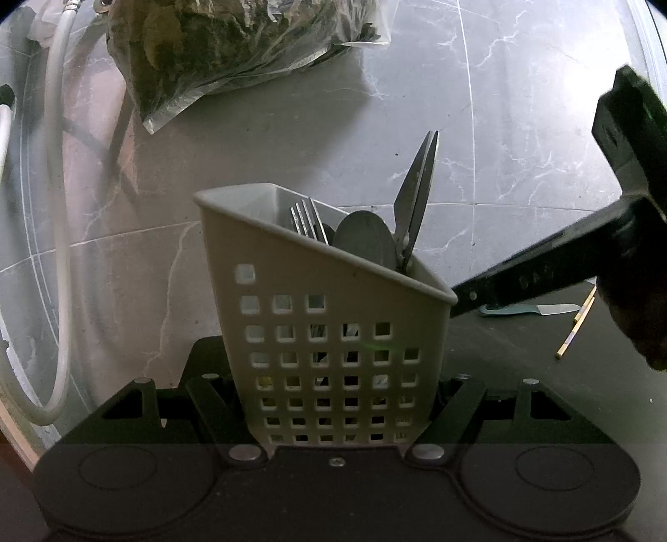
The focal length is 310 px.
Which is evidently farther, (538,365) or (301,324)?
(538,365)

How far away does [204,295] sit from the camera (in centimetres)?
34.5

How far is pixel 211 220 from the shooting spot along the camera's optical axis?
0.260 feet

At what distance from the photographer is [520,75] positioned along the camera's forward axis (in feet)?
1.13

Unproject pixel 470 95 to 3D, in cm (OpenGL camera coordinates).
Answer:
(17.1, 25.4, -34.0)

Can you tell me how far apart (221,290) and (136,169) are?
0.31 metres

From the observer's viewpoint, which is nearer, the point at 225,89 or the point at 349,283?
the point at 349,283

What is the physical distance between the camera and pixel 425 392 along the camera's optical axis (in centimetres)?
9.7

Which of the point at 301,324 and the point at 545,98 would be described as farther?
the point at 545,98

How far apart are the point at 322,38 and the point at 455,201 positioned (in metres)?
0.26

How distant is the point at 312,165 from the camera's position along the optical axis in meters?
0.33

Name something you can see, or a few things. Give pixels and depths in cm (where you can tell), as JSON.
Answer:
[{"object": "fork", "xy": [307, 219]}, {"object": "white perforated utensil caddy", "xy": [329, 355]}, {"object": "black table", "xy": [500, 355], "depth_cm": 30.0}, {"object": "teal-handled knife", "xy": [525, 309], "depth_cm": 38.9}, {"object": "white hose", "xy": [54, 209]}, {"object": "spoon", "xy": [365, 244]}]

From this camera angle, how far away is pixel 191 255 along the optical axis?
327 millimetres

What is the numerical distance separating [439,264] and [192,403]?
1.220 feet

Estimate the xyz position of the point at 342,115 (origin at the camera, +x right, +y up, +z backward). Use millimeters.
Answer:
(-1, 191, -317)

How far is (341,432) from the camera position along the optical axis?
104 millimetres

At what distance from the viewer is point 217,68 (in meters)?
0.18

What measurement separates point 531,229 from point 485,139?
166 mm
